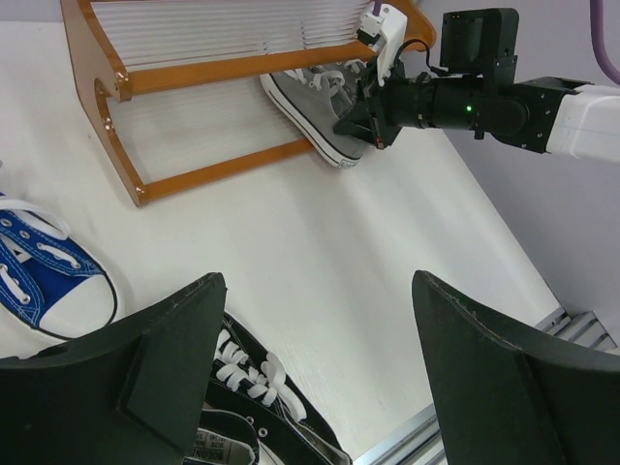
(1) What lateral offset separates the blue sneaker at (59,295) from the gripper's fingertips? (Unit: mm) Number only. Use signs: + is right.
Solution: -243
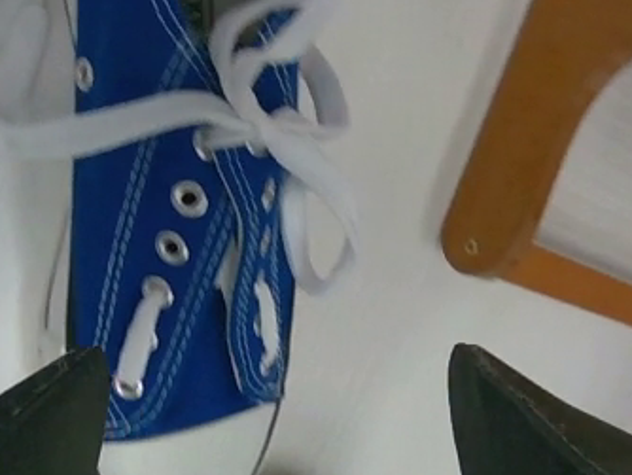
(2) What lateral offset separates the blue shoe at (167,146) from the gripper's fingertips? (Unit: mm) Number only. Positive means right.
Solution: -29
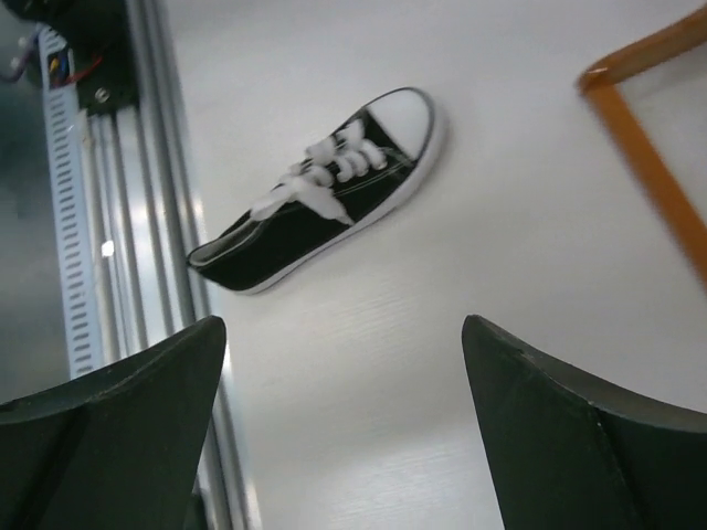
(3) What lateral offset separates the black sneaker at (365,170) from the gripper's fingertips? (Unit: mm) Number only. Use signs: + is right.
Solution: 14
